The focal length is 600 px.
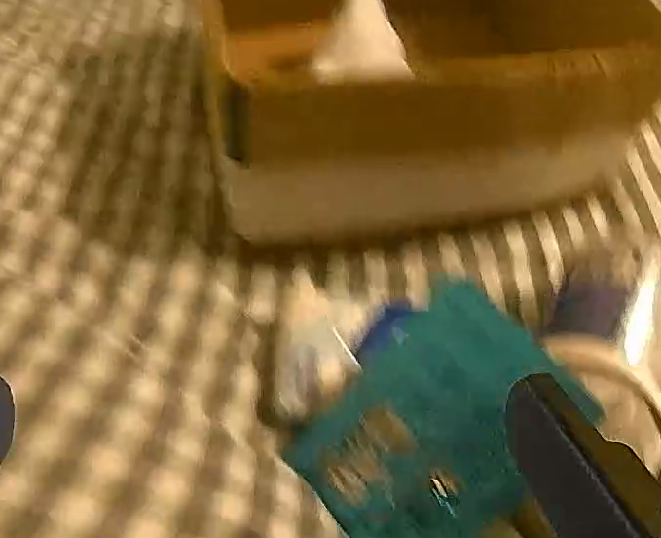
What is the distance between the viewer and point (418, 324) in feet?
0.63

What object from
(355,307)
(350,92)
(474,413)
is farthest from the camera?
(355,307)

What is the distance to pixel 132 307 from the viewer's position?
238 mm

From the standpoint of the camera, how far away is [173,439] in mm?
176

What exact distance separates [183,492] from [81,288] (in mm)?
113

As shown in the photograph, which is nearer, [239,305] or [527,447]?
[527,447]

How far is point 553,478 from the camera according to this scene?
9.1 cm

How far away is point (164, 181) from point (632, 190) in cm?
26.1

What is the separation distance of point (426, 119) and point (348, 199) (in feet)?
0.17

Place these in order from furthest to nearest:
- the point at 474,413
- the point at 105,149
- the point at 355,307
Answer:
1. the point at 105,149
2. the point at 355,307
3. the point at 474,413

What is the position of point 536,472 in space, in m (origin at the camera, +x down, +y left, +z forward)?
(0.036, -0.037, 0.097)

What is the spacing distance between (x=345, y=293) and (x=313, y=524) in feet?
0.39

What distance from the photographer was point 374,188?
24.9 cm

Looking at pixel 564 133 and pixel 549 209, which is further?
pixel 549 209

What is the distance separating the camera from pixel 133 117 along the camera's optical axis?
319 mm

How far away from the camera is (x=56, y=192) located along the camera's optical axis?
267 mm

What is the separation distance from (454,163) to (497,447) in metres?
0.12

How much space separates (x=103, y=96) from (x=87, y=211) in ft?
0.32

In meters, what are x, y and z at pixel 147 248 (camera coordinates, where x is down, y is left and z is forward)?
(-0.009, 0.081, 0.258)

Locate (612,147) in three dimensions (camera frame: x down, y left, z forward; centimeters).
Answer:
(-5.6, -14.3, 27.2)

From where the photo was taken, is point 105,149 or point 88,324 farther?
point 105,149

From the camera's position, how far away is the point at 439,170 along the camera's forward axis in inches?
9.79

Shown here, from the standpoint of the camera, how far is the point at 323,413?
0.689 ft
